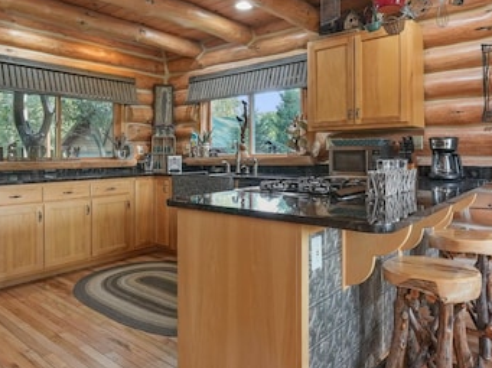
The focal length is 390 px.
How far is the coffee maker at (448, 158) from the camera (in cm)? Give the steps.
Opposite edges: (446, 136), (446, 180)
Actual span: about 32.4 cm
Span in pixels = 180 - 136 = 44 px
Depth = focal length * actual span / span in pixels = 390 * 32.4 / 44 = 287.2 cm
